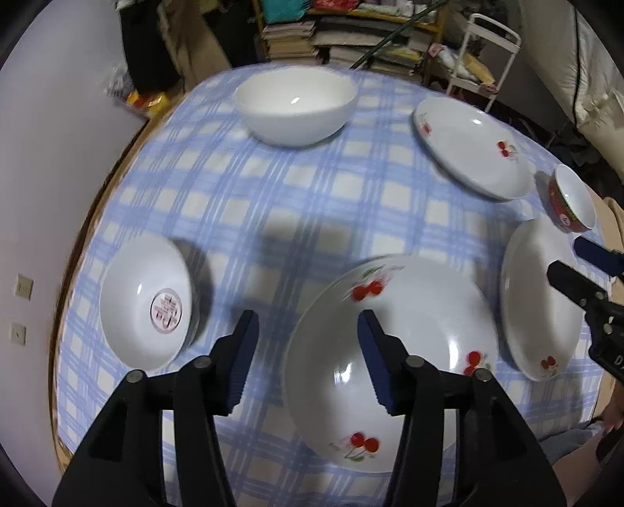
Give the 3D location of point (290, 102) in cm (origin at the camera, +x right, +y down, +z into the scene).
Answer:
(-2.4, -19.6, 26.6)

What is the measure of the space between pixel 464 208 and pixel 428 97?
0.21 meters

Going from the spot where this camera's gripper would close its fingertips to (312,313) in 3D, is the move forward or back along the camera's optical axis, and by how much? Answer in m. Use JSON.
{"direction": "forward", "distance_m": 0.039}

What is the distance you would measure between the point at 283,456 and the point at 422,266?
20.2cm

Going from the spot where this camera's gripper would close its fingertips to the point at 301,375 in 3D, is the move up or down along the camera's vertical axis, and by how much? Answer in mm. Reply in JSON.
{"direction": "down", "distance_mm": 55}

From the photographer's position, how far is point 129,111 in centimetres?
72.4

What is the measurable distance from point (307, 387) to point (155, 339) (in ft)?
0.48

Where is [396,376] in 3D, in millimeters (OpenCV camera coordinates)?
(27, 37, 63)

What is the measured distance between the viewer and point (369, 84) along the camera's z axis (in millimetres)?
299

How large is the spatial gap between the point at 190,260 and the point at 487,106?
3.303 feet

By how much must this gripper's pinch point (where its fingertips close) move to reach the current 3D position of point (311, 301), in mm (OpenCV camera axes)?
(2, 5, 69)

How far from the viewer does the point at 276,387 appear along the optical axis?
17.8cm

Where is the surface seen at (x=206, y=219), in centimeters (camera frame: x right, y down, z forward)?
(-10.4, -3.5, 22.7)

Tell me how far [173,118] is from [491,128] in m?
0.53

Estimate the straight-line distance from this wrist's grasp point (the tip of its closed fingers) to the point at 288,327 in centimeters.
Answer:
7.0

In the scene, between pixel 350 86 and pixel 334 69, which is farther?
pixel 334 69

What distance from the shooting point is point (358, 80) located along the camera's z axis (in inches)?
12.02

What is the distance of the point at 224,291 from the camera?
20.5cm

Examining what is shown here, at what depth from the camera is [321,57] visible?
744mm

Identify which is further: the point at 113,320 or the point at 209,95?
the point at 209,95

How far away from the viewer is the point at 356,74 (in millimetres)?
315

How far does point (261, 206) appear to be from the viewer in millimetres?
228

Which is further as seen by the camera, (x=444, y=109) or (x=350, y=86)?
(x=444, y=109)

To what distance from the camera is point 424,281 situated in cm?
18.2

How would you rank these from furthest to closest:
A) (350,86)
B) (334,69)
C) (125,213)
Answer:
1. (334,69)
2. (125,213)
3. (350,86)

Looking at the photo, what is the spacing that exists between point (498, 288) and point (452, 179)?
0.13m

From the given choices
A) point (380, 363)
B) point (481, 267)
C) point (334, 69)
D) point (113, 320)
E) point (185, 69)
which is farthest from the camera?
point (185, 69)
